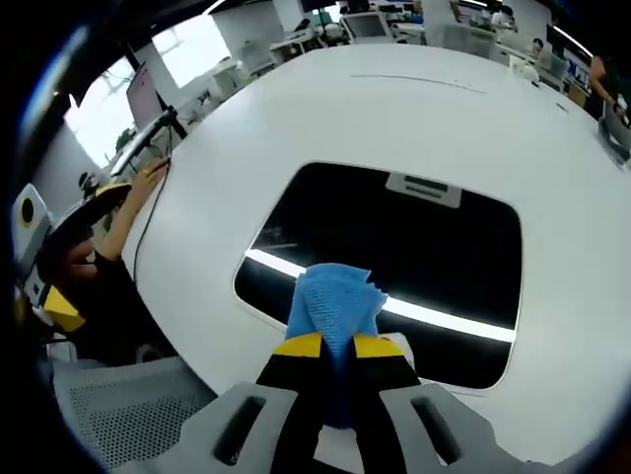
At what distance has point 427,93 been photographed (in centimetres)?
26.5

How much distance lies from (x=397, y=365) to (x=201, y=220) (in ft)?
0.85

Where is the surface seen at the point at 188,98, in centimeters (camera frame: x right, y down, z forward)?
(-302.1, -310.9, 291.7)

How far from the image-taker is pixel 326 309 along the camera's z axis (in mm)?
104

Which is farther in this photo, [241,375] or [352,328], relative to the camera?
[241,375]

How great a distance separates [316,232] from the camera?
6.73 inches

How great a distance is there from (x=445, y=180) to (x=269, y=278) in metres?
0.18

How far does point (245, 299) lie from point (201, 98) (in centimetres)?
510.5

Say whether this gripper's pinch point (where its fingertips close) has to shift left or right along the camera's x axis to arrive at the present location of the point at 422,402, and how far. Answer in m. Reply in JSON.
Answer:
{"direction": "right", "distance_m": 0.020}

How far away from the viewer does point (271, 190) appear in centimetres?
21.8

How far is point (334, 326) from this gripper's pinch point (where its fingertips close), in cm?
3.2

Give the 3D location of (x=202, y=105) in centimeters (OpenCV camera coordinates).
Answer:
(-270.4, -294.0, 313.9)

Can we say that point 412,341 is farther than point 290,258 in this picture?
No

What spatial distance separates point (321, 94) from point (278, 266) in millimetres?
348

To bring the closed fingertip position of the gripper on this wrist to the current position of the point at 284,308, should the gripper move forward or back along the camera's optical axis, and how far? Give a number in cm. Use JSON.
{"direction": "forward", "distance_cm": 1.8}

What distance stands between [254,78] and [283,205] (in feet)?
11.32

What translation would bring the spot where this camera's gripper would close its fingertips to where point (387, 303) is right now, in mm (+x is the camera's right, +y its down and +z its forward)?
(29, -14, 3)

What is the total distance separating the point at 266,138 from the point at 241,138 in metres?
0.07

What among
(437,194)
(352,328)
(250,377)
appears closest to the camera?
(352,328)

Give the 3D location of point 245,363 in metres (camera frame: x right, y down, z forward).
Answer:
(-0.066, 0.097, 0.135)

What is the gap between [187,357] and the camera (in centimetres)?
14.6

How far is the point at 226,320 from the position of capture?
0.514ft

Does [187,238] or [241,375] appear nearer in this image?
[241,375]

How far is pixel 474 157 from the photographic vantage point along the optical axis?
6.95 inches

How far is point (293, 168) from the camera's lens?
227 mm

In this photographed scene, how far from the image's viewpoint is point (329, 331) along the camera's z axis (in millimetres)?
98

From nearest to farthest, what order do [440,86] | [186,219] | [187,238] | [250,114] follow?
[187,238] → [186,219] → [440,86] → [250,114]
